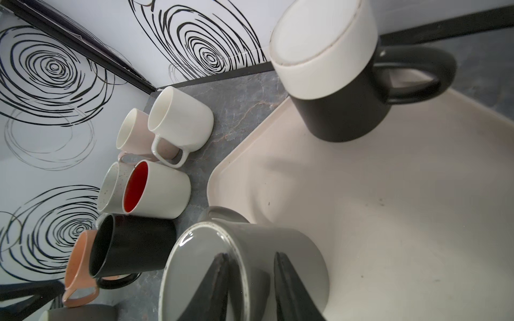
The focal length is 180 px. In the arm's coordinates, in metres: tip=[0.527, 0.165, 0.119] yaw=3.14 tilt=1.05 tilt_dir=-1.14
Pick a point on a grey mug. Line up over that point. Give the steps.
Grey mug: at (250, 266)
Spot straight below the gripper: (249, 261)
Gap right in the picture ~ 0.004 m
Gap up in the picture ~ -0.002 m
Picture right, in the arm's axes = (cos(yaw), sin(yaw)) = (cos(3.14), sin(3.14)) = (-1.000, 0.002)
Picture up, in the arm's axes = (-sin(yaw), cos(yaw)) = (-0.002, -1.000)
Move = gap right * picture right + gap up * picture up = 0.004 * (-1.000, 0.002) + (-0.002) * (-0.002, -1.000) = (-0.004, 0.002) m
New position = tip + move = (0.527, 0.165) + (-0.004, 0.002) = (0.523, 0.167) m
Distance to move = sqrt((-0.004)**2 + 0.002**2) = 0.004 m
Lined up already (within 0.02 m)? 0.004 < 0.02, so yes
